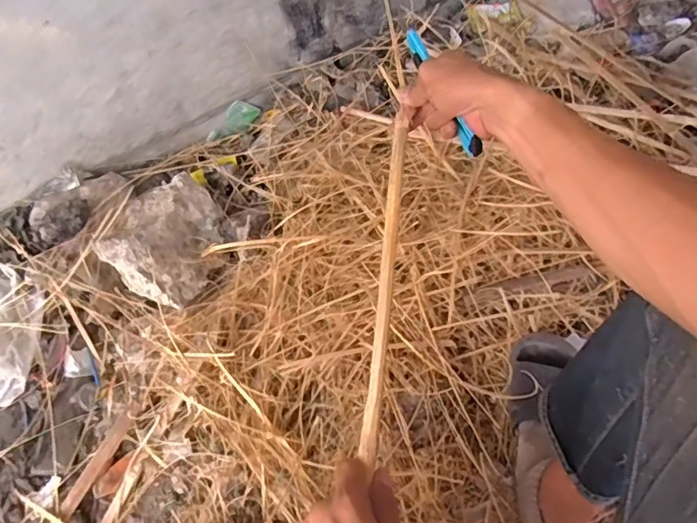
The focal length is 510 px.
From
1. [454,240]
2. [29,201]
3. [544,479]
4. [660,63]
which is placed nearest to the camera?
[544,479]

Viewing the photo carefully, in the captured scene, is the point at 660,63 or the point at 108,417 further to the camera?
the point at 660,63

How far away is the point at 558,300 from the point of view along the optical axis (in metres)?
0.83

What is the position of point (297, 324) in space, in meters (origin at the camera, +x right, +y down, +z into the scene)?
(-0.084, 0.105, 0.845)

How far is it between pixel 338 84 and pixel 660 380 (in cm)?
86.1

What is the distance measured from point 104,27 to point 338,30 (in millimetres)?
453

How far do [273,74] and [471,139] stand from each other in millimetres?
651

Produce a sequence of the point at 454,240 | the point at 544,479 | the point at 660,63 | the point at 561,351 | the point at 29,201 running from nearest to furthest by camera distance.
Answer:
1. the point at 544,479
2. the point at 561,351
3. the point at 454,240
4. the point at 29,201
5. the point at 660,63

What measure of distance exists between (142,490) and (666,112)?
1138 millimetres

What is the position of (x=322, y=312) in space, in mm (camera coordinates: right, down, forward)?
(-45, 87, 860)

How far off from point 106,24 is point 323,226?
47.3 centimetres

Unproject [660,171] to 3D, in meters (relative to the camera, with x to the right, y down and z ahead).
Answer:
(0.223, -0.064, 0.368)

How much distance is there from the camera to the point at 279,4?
94.8cm

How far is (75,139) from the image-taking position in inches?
36.74

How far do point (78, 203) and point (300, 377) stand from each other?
1.784 feet

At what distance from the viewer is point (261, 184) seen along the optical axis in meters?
1.01

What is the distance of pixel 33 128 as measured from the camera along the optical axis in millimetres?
877

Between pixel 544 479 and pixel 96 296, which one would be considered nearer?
pixel 544 479

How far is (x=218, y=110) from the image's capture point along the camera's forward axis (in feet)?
3.48

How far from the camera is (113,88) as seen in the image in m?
0.90

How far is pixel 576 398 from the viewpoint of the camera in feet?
1.95

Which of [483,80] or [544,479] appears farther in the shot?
[544,479]

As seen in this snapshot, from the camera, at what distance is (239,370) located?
0.82 meters
